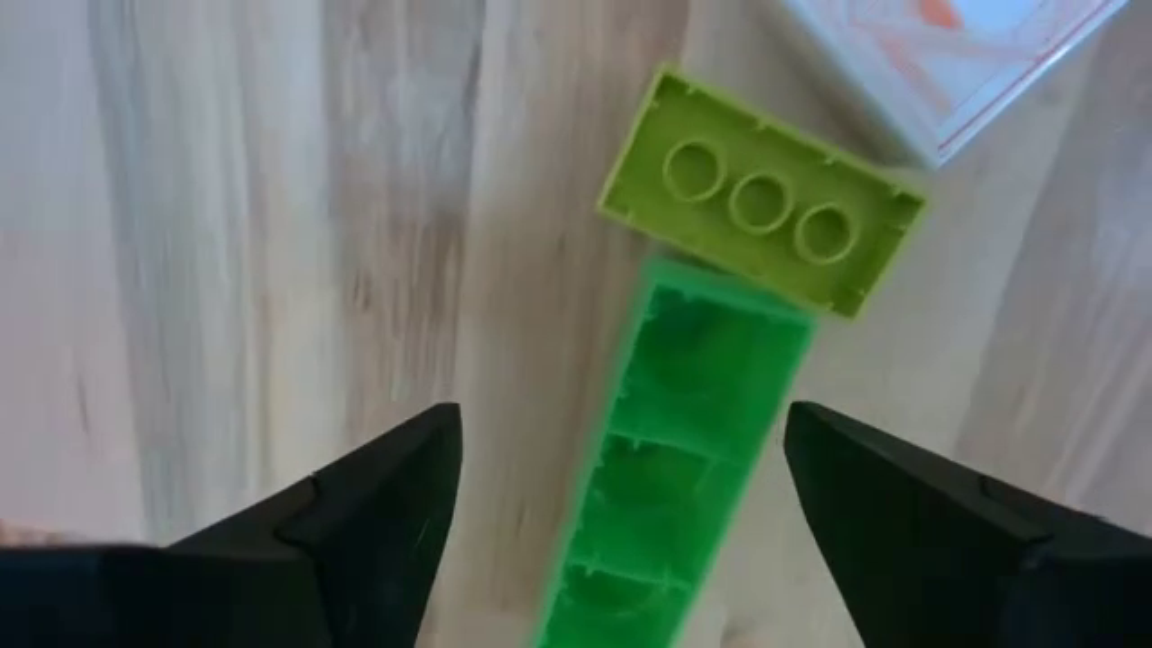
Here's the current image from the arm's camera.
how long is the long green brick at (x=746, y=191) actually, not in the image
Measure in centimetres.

6

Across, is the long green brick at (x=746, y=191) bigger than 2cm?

Yes.

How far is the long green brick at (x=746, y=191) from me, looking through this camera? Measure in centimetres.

12

